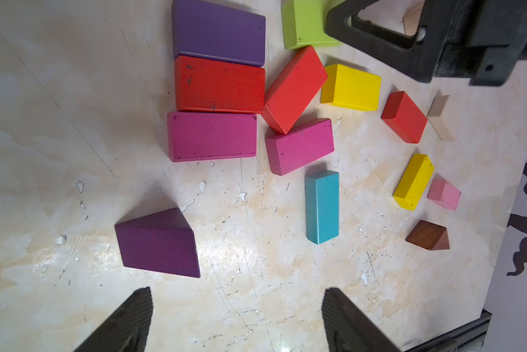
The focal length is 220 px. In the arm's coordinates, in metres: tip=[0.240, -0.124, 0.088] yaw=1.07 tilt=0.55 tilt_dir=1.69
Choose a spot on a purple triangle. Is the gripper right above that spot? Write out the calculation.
Purple triangle: at (157, 243)
Spot straight below the gripper: (203, 258)
Gap right in the image: about -0.023 m
Gap up in the image: about 0.007 m
Image right, in the arm's axes = (cos(yaw), sin(yaw)) = (cos(1.07), sin(1.07)) = (0.480, 0.877)
Image up, in the arm's axes = (-sin(yaw), cos(yaw)) = (-0.877, 0.480)
Move = gap right * image right + gap up * image up = -0.023 * (0.480, 0.877) + 0.007 * (-0.877, 0.480) = (-0.017, -0.017) m
Target = tip + move = (0.240, -0.124) + (-0.017, -0.017) = (0.223, -0.141) m
Distance to move = sqrt((-0.017)^2 + (-0.017)^2) = 0.024 m
Lined up (within 0.02 m)? 0.024 >= 0.02, so no
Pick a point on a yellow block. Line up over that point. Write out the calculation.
Yellow block: at (350, 87)
Spot straight below the gripper: (203, 258)
Gap right in the image: about 0.145 m
Gap up in the image: about 0.106 m
Image right, in the arm's axes = (cos(yaw), sin(yaw)) = (cos(1.07), sin(1.07)) = (0.480, 0.877)
Image up, in the arm's axes = (-sin(yaw), cos(yaw)) = (-0.877, 0.480)
Move = gap right * image right + gap up * image up = 0.145 * (0.480, 0.877) + 0.106 * (-0.877, 0.480) = (-0.023, 0.178) m
Target = tip + move = (0.240, -0.124) + (-0.023, 0.178) = (0.217, 0.054) m
Distance to move = sqrt((-0.023)^2 + 0.178^2) = 0.179 m
Lined up before the move (within 0.02 m)? 0.179 >= 0.02, so no
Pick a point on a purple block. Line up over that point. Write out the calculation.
Purple block: at (218, 28)
Spot straight below the gripper: (203, 258)
Gap right in the image: about 0.021 m
Gap up in the image: about 0.128 m
Image right, in the arm's axes = (cos(yaw), sin(yaw)) = (cos(1.07), sin(1.07)) = (0.480, 0.877)
Image up, in the arm's axes = (-sin(yaw), cos(yaw)) = (-0.877, 0.480)
Move = gap right * image right + gap up * image up = 0.021 * (0.480, 0.877) + 0.128 * (-0.877, 0.480) = (-0.102, 0.080) m
Target = tip + move = (0.240, -0.124) + (-0.102, 0.080) = (0.138, -0.044) m
Distance to move = sqrt((-0.102)^2 + 0.080^2) = 0.130 m
Lined up before the move (within 0.02 m)? 0.130 >= 0.02, so no
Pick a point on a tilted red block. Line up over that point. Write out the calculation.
Tilted red block: at (294, 87)
Spot straight below the gripper: (203, 258)
Gap right in the image: about 0.083 m
Gap up in the image: about 0.100 m
Image right, in the arm's axes = (cos(yaw), sin(yaw)) = (cos(1.07), sin(1.07)) = (0.480, 0.877)
Image up, in the arm's axes = (-sin(yaw), cos(yaw)) = (-0.877, 0.480)
Move = gap right * image right + gap up * image up = 0.083 * (0.480, 0.877) + 0.100 * (-0.877, 0.480) = (-0.048, 0.121) m
Target = tip + move = (0.240, -0.124) + (-0.048, 0.121) = (0.192, -0.003) m
Distance to move = sqrt((-0.048)^2 + 0.121^2) = 0.130 m
Lined up before the move (within 0.02 m)? 0.130 >= 0.02, so no
